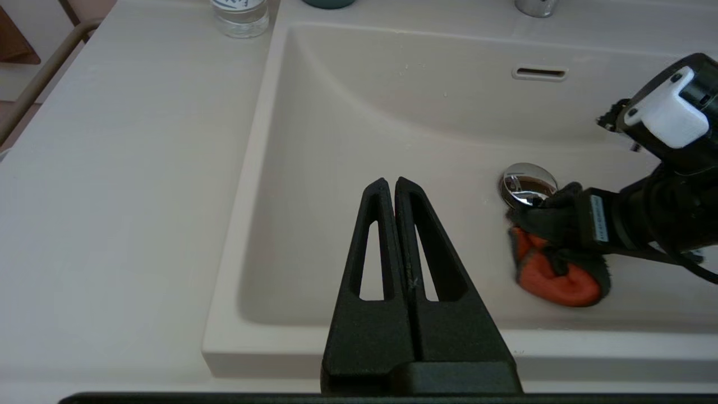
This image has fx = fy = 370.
the depth at the beige sink basin at x=392, y=124, in centimeters?

47.2 cm

Say the depth of the towel at x=555, y=275. Give it in centimeters.

35.3 cm

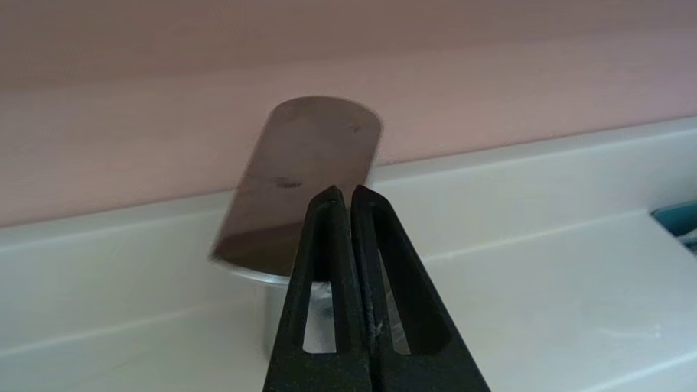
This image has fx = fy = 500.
the depth at the chrome faucet lever at x=302, y=173, in centimeters?

16.3 cm

Say the depth of the pink wall at x=118, y=36. Give it in centimeters.

21.0 cm

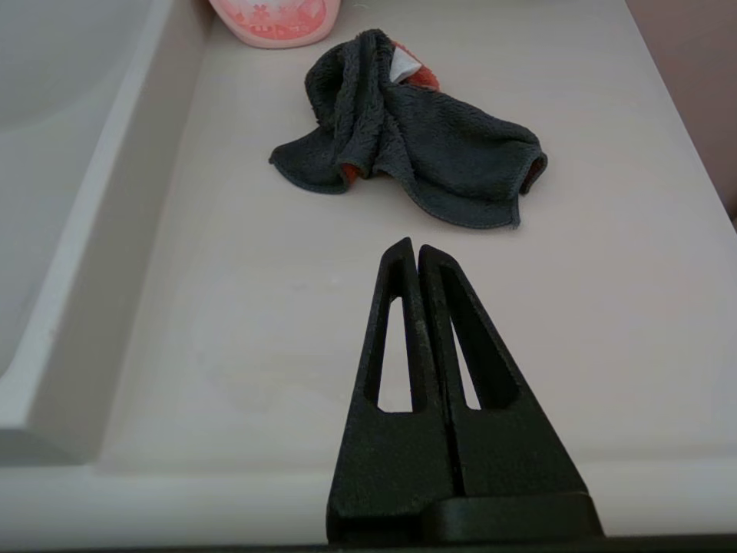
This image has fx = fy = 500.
the depth at the towel at x=414, y=138, in centimeters?

31.8 cm

Say the depth of the bare counter at x=322, y=322. Give it in centimeters.

28.8 cm

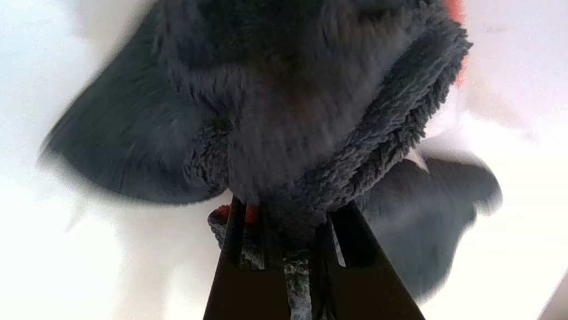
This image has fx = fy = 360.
the depth at point x=511, y=210, in centimeters?

22.5 cm

Say the depth of point x=553, y=68. Give it in centimeters.

17.5 cm

